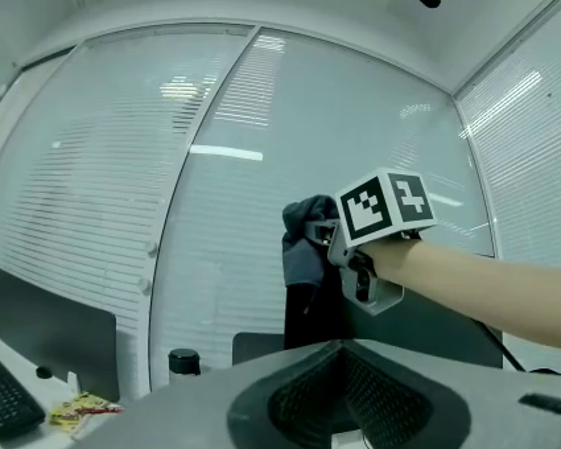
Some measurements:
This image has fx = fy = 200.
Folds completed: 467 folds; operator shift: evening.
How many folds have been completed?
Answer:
467 folds
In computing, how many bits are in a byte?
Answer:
Eight bits
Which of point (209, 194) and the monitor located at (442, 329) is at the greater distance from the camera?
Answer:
point (209, 194)
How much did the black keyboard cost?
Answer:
The photo can't show what the keyboard cost.
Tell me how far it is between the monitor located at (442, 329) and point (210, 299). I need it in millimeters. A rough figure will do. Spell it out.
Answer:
five hundred fifty-eight millimetres
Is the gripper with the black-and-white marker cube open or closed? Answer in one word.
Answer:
Closed
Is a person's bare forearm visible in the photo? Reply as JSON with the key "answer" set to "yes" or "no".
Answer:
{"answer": "yes"}
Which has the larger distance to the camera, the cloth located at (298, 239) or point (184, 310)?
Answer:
point (184, 310)
